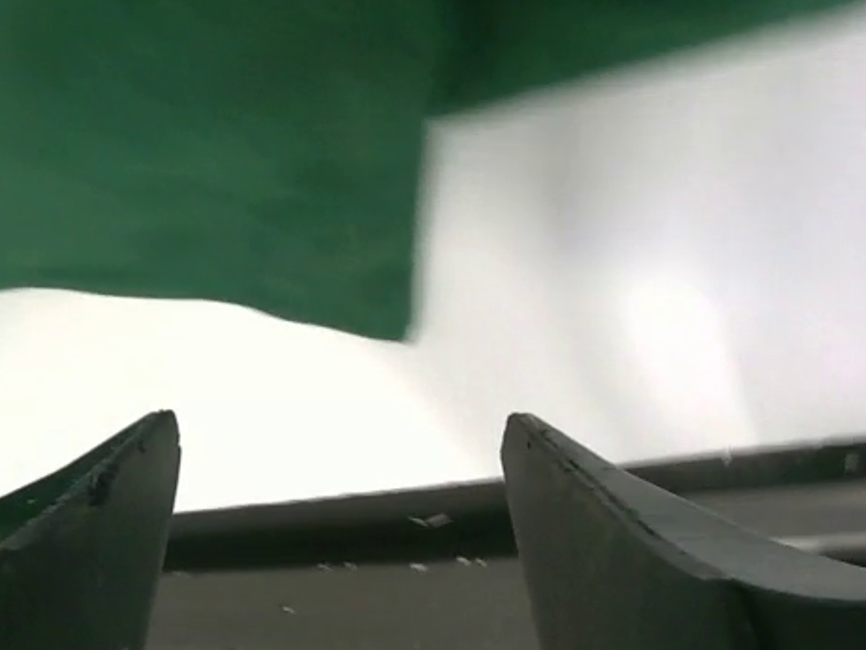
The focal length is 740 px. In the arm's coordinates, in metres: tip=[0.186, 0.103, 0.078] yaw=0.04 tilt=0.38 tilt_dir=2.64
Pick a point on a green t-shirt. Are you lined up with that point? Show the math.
Green t-shirt: pixel (102, 91)
Where the gripper would land: (420, 259)
Error right in the image ≈ -0.081 m
Error up in the image ≈ 0.040 m
Image right, in the arm's axes = (cos(yaw), sin(yaw)) = (cos(0.04), sin(0.04)) = (0.999, 0.040)
Image up, in the arm's axes = (-sin(yaw), cos(yaw)) = (-0.040, 0.999)
Move = error right × image right + error up × image up = -0.081 × (0.999, 0.040) + 0.040 × (-0.040, 0.999) = (-0.083, 0.037) m
Goal = tip + move = (0.186, 0.103) + (-0.083, 0.037) = (0.103, 0.140) m
Distance to move = √((-0.083)² + 0.037²) = 0.091 m
Lined up (within 0.02 m)? 0.091 ≥ 0.02, so no
